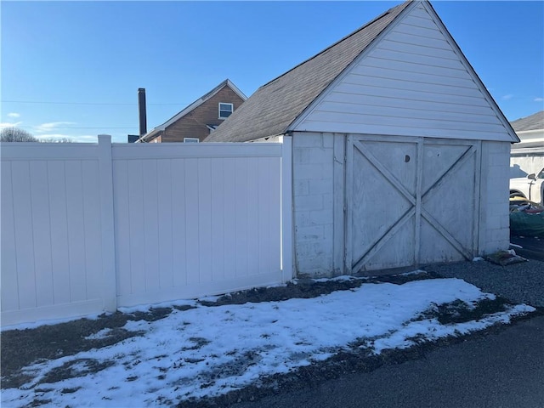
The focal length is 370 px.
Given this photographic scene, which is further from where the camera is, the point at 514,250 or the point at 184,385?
the point at 514,250

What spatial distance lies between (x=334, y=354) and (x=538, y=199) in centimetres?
1411

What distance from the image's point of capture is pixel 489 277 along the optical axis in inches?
263

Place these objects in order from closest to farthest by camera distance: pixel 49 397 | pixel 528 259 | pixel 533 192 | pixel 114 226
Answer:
pixel 49 397 < pixel 114 226 < pixel 528 259 < pixel 533 192

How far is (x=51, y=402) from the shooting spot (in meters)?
3.02

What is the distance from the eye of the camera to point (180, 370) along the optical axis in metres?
3.51

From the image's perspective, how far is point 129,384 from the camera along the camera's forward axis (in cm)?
327

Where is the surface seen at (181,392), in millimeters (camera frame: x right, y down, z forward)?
(-770, 1602, 3182)

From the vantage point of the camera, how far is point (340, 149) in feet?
20.9

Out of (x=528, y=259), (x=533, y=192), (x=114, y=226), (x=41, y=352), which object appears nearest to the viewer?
(x=41, y=352)

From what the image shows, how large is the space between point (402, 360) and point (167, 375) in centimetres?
232

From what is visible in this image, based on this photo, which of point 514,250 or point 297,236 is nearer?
point 297,236

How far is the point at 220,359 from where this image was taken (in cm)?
371

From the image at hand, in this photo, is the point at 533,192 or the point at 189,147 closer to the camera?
the point at 189,147

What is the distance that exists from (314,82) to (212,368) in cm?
544

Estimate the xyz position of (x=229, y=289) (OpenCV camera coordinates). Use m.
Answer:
(-0.63, 1.29, 5.64)

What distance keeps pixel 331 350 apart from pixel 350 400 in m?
0.80

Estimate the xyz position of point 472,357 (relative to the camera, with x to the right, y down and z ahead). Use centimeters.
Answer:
(209, 160, 390)

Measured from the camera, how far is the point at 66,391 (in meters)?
3.18

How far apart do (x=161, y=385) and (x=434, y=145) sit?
636 centimetres

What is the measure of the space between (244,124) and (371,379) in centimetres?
758

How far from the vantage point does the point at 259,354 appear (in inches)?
151

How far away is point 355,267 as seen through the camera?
663 cm
